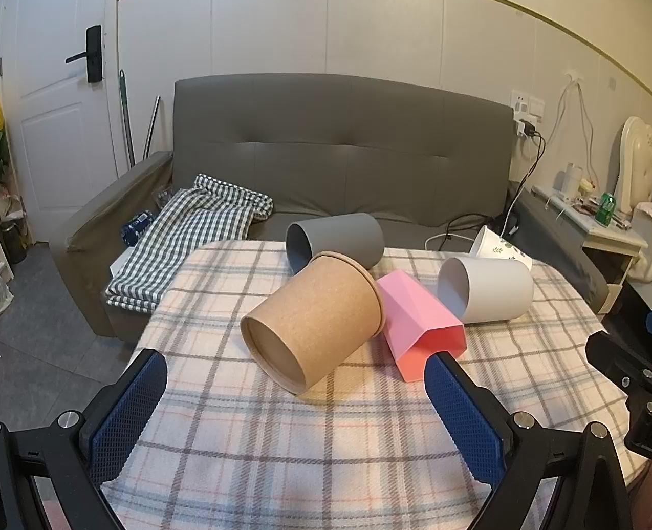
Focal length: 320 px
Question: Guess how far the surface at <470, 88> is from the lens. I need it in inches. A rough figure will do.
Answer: 36 in

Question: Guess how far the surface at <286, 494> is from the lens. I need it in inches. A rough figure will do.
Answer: 7 in

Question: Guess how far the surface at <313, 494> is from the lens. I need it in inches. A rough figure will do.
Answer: 7 in

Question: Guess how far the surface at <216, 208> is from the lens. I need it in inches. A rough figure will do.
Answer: 34 in

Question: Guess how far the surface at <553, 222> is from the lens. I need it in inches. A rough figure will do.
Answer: 31 in

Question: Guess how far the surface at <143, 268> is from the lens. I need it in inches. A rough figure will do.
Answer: 26 in

